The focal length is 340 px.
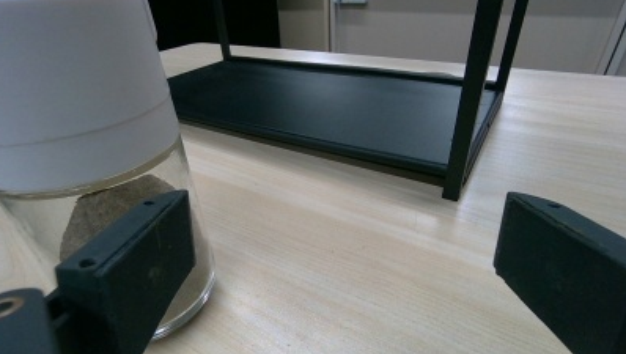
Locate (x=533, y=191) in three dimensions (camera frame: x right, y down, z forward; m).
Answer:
(0.151, 0.010, 0.233)

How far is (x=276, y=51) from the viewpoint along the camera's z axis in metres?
0.630

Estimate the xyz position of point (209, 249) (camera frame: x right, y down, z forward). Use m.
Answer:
(-0.051, 0.036, 0.167)

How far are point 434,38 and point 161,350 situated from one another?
4.852 ft

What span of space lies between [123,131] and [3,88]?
30mm

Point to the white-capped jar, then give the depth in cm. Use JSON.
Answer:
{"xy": [73, 150], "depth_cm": 10.1}

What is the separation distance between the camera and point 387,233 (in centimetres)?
20.3

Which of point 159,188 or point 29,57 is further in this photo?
point 159,188

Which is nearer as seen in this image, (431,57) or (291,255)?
(291,255)

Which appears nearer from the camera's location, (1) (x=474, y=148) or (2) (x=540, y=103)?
(1) (x=474, y=148)

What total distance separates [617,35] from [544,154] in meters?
1.142

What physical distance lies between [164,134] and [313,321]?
0.338ft

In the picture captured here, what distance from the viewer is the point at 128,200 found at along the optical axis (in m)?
0.115

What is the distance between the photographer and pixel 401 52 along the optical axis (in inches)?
58.15

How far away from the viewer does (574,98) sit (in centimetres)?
37.8

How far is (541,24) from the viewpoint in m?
1.137

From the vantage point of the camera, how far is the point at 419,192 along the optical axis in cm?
23.6

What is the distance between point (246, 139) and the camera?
1.051ft
